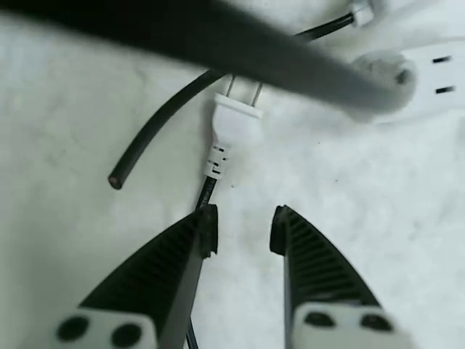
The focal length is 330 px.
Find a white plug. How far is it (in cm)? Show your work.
Pixel: (236, 119)
Endpoints: (213, 135), (254, 141)
Apparent size = √((254 − 213)² + (141 − 135)²) = 41 px
Physical size ≈ 2.0 cm
Depth = focal length × physical size / apparent size = 330 × 2.0 / 41 = 16.1 cm
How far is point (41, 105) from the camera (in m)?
0.16
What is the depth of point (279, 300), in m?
0.17
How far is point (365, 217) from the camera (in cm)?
16.0
